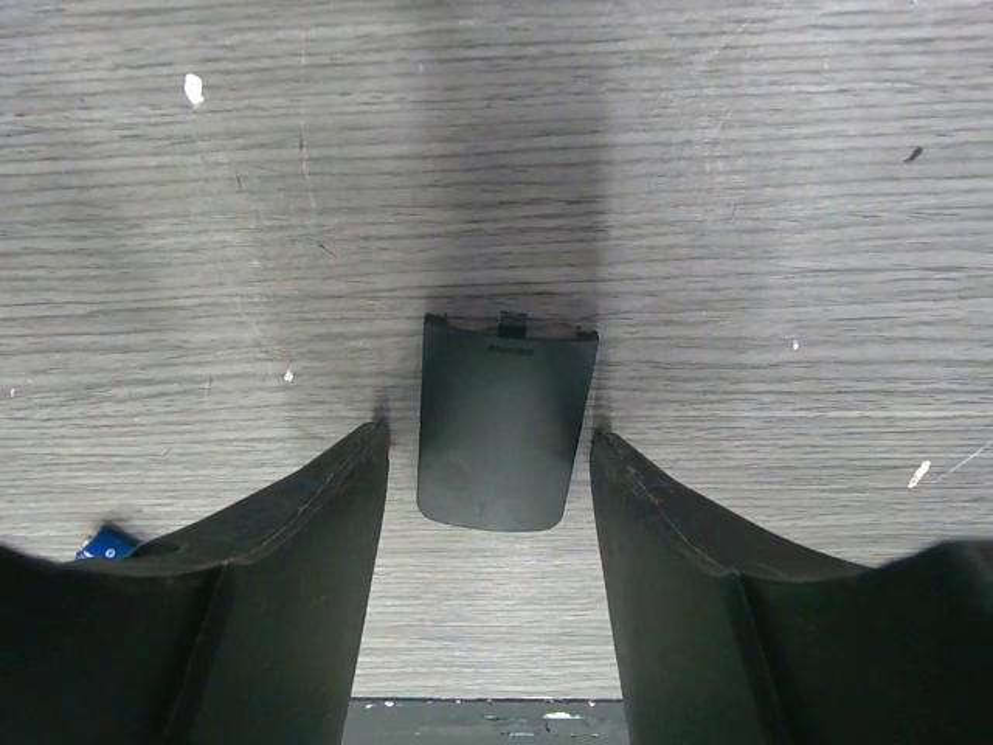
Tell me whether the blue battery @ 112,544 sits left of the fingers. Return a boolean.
True
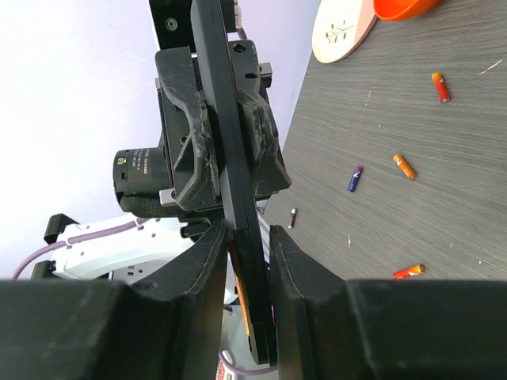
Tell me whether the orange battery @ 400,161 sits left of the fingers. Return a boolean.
False
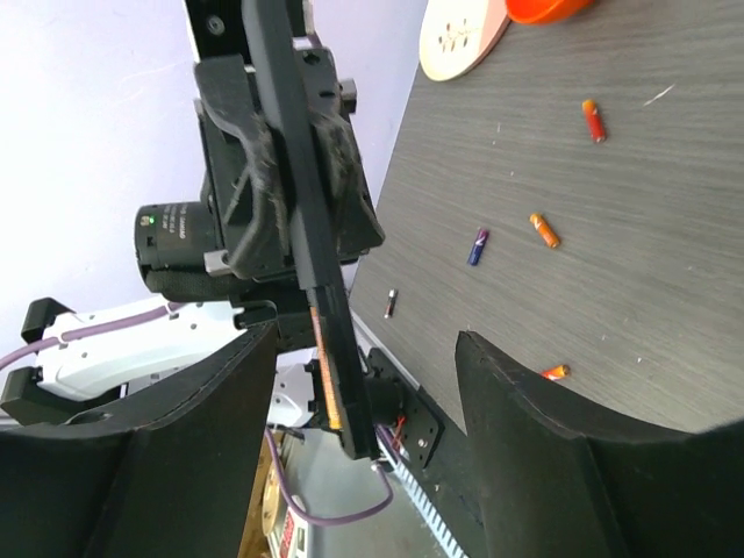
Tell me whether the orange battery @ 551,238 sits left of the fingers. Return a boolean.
False
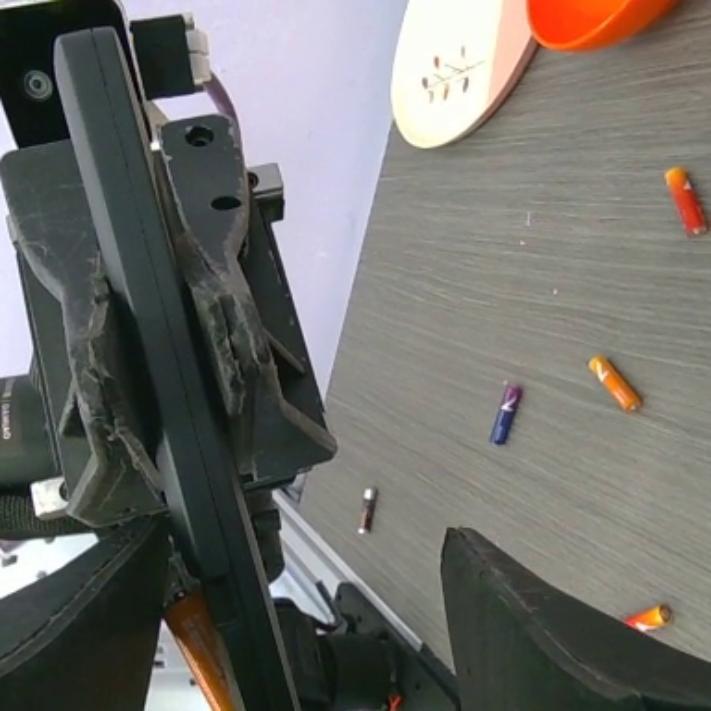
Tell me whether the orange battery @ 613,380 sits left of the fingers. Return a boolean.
False
